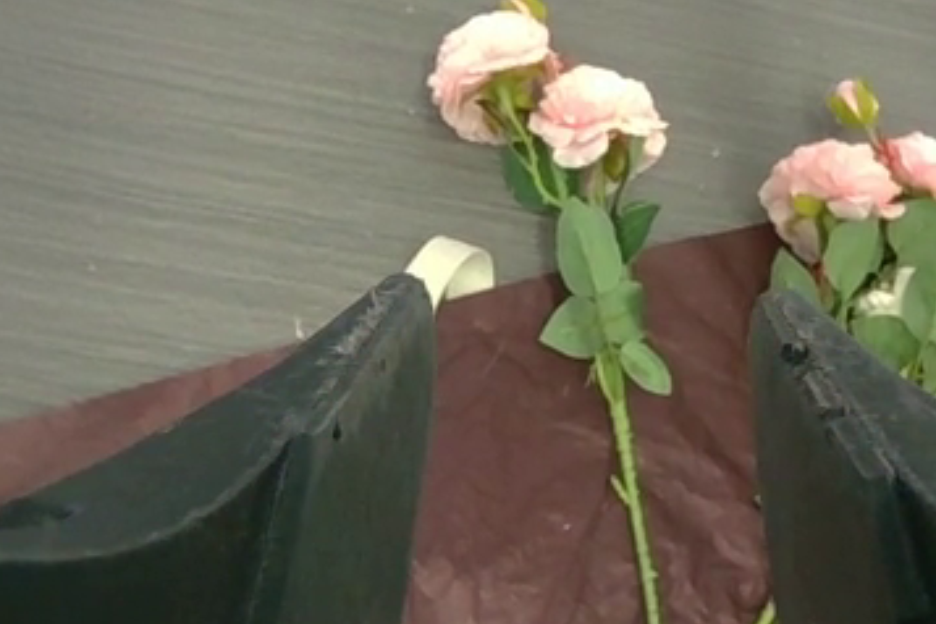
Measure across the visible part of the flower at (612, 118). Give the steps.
True size ≈ 7.2 cm
Opposite edges: (530, 115), (664, 121)
Size in pixels = √((664 − 530)² + (121 − 115)²) = 134 px
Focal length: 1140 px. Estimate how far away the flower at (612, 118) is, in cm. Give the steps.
Distance = focal length × true size / size in pixels = 1140 × 7.2 / 134 = 61.3 cm
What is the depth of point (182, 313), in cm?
53.6
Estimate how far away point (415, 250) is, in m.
0.59
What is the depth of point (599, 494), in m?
0.55
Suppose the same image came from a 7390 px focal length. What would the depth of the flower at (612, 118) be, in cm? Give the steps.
Distance = focal length × true size / size in pixels = 7390 × 7.2 / 134 = 397.1 cm
